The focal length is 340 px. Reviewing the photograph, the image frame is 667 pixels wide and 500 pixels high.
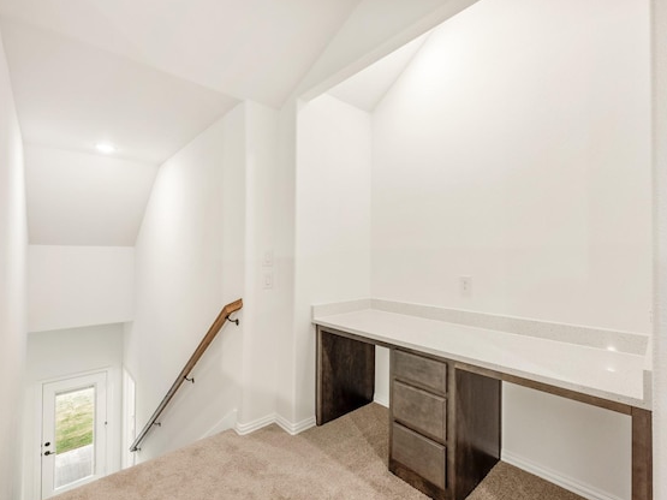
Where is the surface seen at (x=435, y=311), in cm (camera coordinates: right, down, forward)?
(70, 42, 227)

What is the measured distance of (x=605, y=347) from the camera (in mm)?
1540

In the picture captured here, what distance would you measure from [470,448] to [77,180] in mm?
4180

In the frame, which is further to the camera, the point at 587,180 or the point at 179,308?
the point at 179,308

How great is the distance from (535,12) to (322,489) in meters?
2.80

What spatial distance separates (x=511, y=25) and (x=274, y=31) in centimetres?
138

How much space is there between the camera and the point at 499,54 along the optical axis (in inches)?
77.6

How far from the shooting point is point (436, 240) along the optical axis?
2305 millimetres

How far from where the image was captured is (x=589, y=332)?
5.22ft

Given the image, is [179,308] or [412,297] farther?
[179,308]

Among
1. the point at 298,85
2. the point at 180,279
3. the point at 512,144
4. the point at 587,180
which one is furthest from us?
the point at 180,279

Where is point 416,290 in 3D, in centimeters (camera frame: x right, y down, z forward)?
(61, 29, 242)

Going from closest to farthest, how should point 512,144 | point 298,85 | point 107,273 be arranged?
point 512,144 → point 298,85 → point 107,273

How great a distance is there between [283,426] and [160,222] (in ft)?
8.73

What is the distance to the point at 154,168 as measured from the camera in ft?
12.6

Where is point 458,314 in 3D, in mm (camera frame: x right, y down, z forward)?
(815, 418, 2142)

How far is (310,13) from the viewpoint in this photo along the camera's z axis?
6.39ft

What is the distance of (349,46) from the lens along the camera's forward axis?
6.49 feet

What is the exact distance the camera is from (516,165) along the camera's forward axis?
1.90m

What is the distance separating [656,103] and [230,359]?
263 cm

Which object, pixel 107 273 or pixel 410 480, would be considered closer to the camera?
pixel 410 480

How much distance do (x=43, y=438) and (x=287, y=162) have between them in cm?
604

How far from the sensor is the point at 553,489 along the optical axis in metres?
1.65
